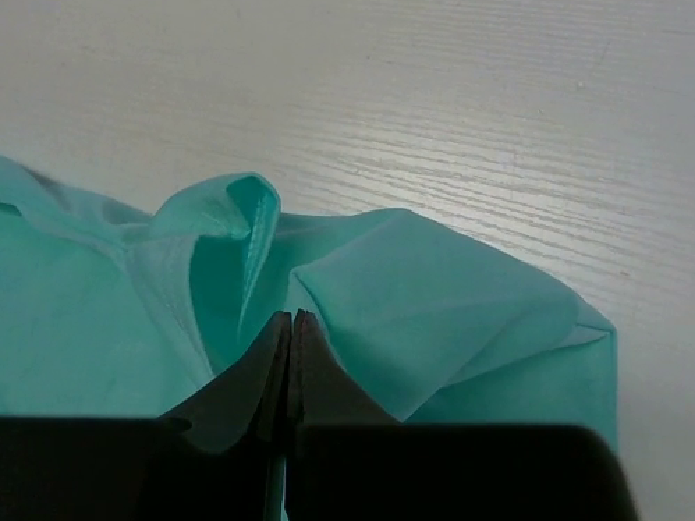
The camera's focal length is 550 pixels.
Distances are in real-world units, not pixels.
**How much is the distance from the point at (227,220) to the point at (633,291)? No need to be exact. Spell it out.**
One hundred sixty-seven millimetres.

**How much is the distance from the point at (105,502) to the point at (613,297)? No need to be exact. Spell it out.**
Two hundred twenty-nine millimetres.

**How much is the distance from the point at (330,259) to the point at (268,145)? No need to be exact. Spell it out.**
Eighty millimetres.

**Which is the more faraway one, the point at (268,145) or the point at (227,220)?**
The point at (268,145).

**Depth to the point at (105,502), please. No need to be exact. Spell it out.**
Thirty millimetres.

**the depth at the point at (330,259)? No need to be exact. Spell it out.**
Two hundred twenty millimetres.

